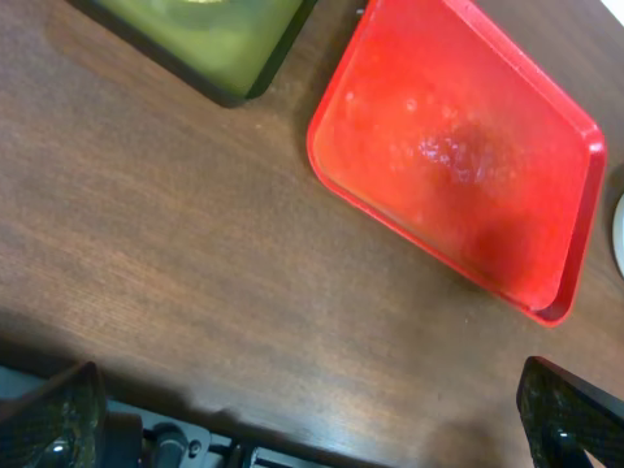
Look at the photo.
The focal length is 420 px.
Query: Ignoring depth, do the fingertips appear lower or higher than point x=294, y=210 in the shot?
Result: Lower
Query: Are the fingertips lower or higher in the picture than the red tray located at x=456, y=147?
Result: Lower
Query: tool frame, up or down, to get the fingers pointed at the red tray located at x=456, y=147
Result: Down
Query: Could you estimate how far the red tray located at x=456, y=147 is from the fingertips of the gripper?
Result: About 17.4 inches
